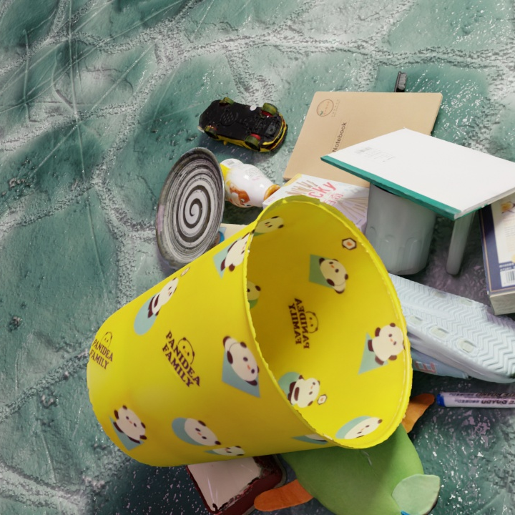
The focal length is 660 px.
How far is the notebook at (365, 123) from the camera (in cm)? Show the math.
Edge pixels: (283, 178), (442, 95)
Real size: about 24.8 cm
Apparent size = sqrt((442 - 283)^2 + (178 - 95)^2) = 179 px
Depth = focal length * real size / apparent size = 660 * 24.8 / 179 = 91.4 cm
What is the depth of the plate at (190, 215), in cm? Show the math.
Edge pixels: (198, 147), (183, 266)
Real size: about 17.2 cm
Apparent size = sqrt((198 - 183)^2 + (266 - 147)^2) = 120 px
Depth = focal length * real size / apparent size = 660 * 17.2 / 120 = 94.6 cm
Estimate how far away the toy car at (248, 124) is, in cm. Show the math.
Edge pixels: (198, 118), (286, 132)
Real size: about 13.7 cm
Apparent size = sqrt((286 - 198)^2 + (132 - 118)^2) = 89 px
Depth = focal length * real size / apparent size = 660 * 13.7 / 89 = 101.6 cm
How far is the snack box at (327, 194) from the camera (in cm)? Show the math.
Edge pixels: (265, 200), (365, 225)
Real size: about 13.7 cm
Apparent size = sqrt((365 - 265)^2 + (225 - 200)^2) = 103 px
Depth = focal length * real size / apparent size = 660 * 13.7 / 103 = 87.8 cm
